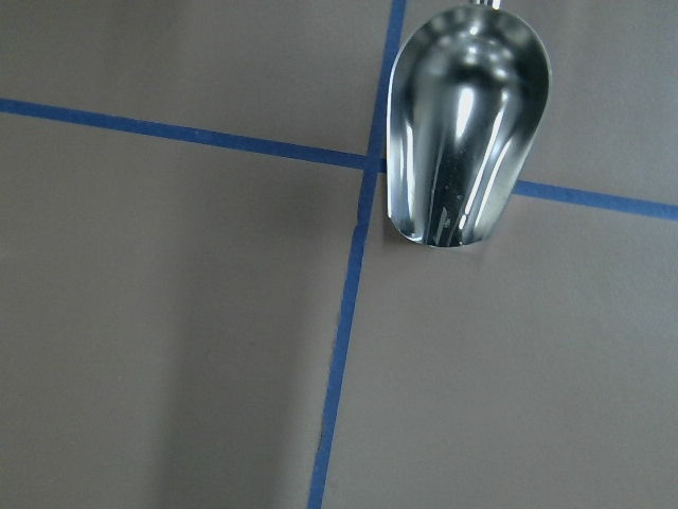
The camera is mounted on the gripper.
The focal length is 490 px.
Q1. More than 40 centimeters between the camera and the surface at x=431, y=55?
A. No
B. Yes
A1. A. No

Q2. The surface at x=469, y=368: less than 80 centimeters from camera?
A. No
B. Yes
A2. B. Yes

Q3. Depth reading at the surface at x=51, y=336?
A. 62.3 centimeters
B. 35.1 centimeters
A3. B. 35.1 centimeters

